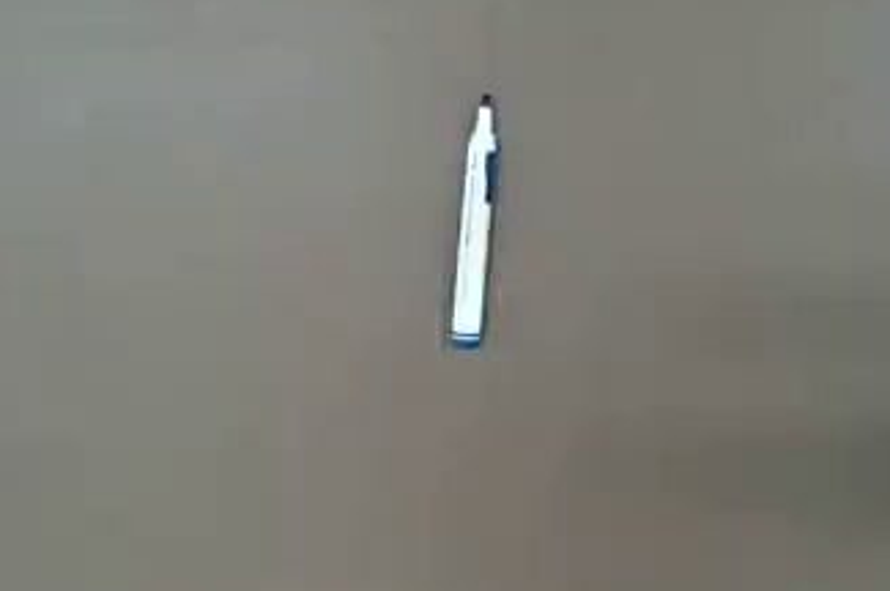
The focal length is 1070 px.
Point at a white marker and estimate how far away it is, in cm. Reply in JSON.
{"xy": [483, 149], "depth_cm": 57.5}
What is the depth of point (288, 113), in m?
0.582
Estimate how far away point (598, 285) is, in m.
0.586
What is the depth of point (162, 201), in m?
0.589
